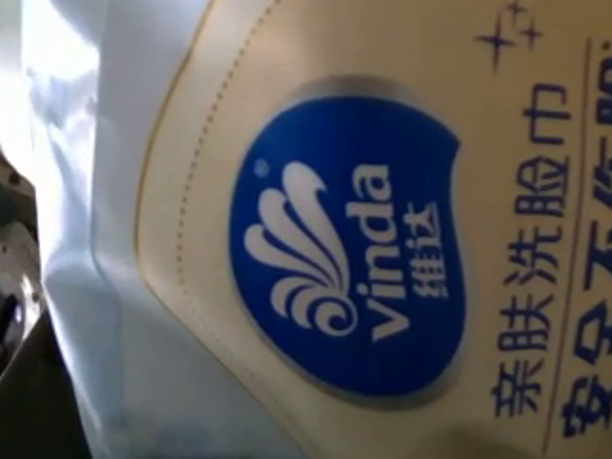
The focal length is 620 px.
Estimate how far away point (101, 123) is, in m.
0.067
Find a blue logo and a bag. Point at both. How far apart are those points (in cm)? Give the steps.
Blue logo: pixel (342, 240), depth ≈ 6.3 cm
Bag: pixel (422, 87), depth ≈ 6.0 cm
Offset in the image plane ≈ 1.7 cm
Depth offset = 6.3 − 6.0 = 0.3 cm
Total distance = √(offset in the image plane² + depth offset²) = √(1.7² + 0.3²) = 1.7 cm
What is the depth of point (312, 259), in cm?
6.3
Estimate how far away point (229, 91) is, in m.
0.062
